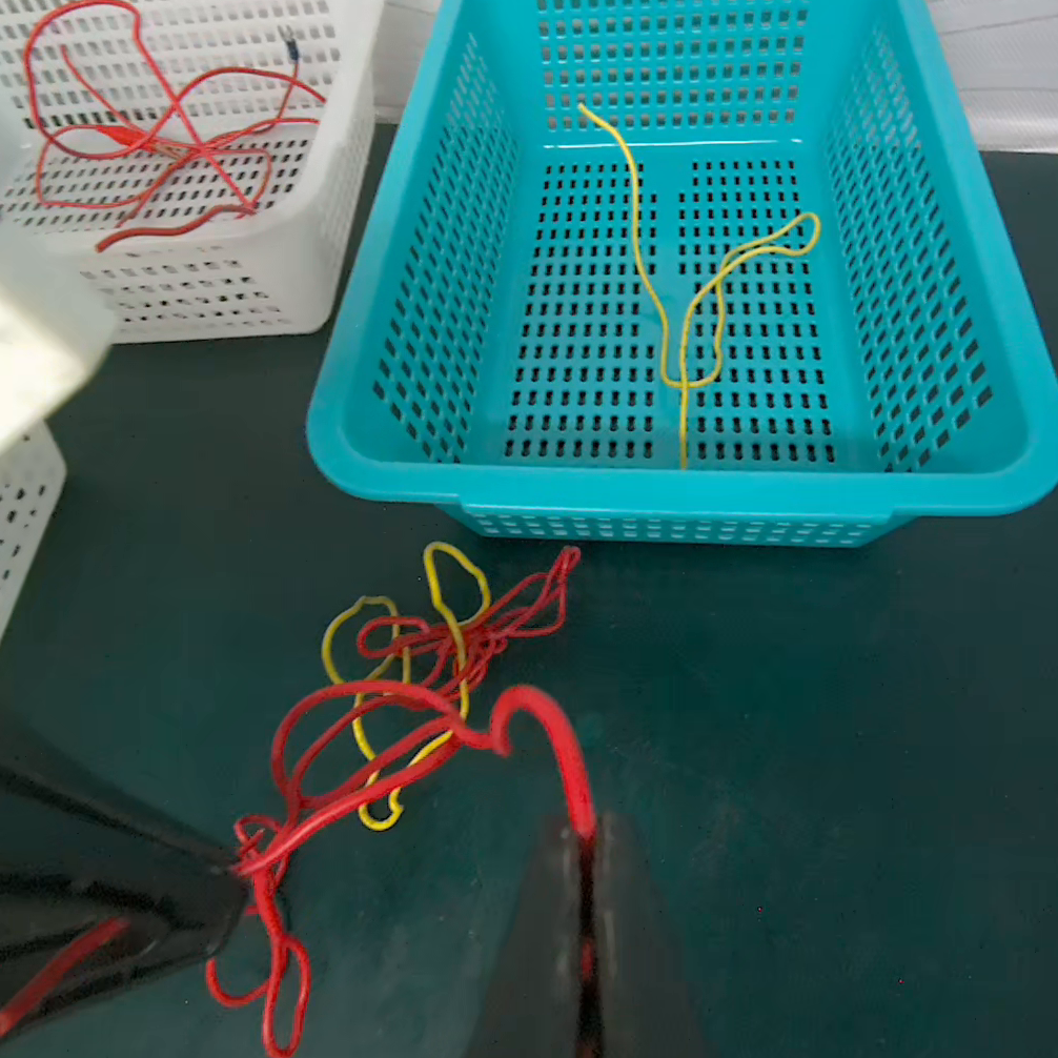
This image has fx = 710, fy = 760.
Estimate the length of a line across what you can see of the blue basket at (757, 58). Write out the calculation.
Physical size ≈ 25.9 cm
Edges: (363, 243), (1009, 243)
Size in pixels = 1009 - 363 = 646 px
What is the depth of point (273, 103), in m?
0.51
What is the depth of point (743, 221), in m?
0.44
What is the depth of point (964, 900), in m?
0.25
